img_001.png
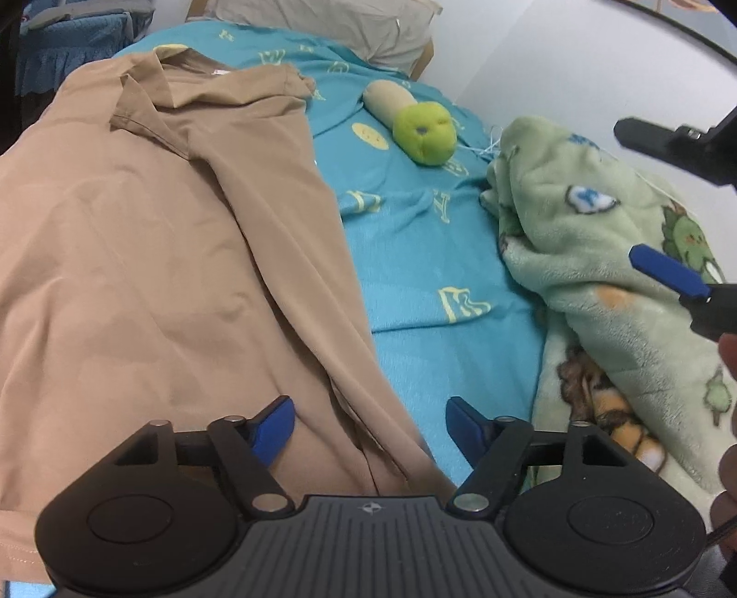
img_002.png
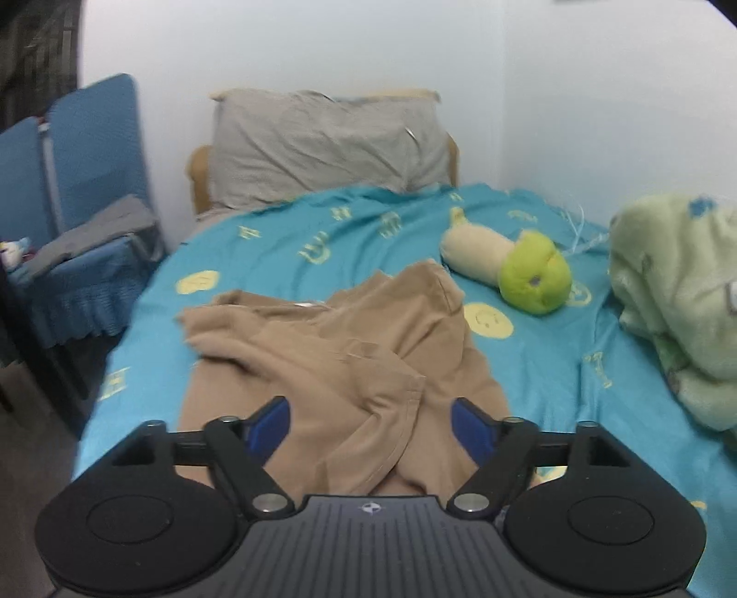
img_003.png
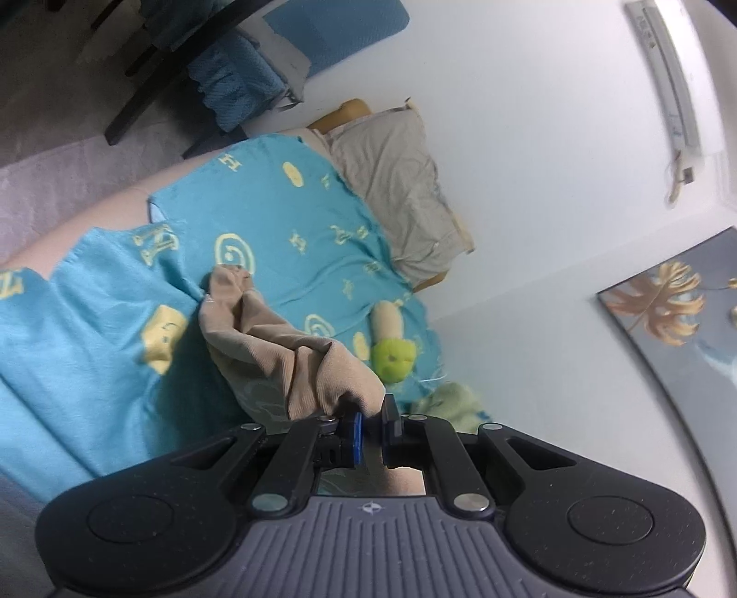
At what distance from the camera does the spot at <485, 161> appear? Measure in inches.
48.8

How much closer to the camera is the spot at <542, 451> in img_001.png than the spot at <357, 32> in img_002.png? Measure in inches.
27.8

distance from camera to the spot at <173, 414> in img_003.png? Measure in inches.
9.9

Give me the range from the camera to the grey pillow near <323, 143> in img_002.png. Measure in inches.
30.7

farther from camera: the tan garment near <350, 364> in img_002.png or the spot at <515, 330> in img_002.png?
spot at <515, 330> in img_002.png

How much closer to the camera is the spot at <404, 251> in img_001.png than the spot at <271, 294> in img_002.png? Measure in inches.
4.8

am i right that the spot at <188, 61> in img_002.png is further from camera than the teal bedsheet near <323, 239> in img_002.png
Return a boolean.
True

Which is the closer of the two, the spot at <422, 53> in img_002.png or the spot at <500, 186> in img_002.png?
spot at <422, 53> in img_002.png

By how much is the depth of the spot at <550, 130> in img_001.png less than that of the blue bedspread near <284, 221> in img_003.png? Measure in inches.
8.3

